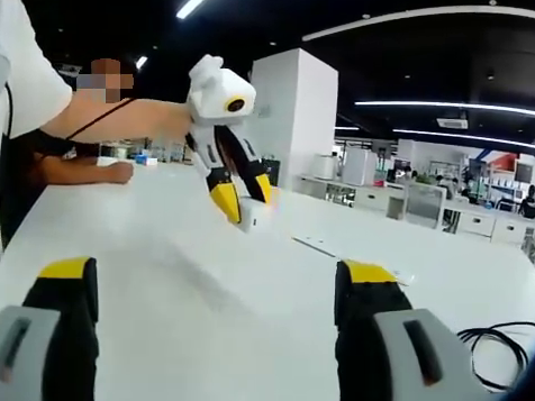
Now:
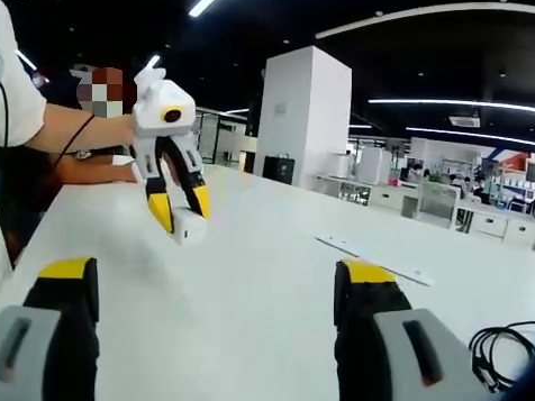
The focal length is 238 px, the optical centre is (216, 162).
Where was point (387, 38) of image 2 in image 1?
[374, 41]
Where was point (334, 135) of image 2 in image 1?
[320, 137]
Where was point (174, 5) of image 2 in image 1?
[161, 6]
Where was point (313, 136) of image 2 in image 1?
[298, 138]
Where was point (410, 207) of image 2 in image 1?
[396, 208]
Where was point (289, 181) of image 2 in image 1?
[274, 182]
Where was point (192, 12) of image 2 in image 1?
[179, 14]
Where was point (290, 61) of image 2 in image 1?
[276, 63]
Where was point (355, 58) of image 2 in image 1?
[342, 61]
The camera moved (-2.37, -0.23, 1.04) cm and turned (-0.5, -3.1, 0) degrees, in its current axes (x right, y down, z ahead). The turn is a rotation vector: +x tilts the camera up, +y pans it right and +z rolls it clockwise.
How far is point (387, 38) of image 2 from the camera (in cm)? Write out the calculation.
Match in image 1: (374, 41)
Lens distortion: too large to triangulate
Depth by eye ≈ 228.0 cm
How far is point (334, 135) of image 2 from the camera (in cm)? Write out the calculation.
Match in image 1: (320, 137)
Lens distortion: too large to triangulate
Depth by eye ≈ 321.6 cm
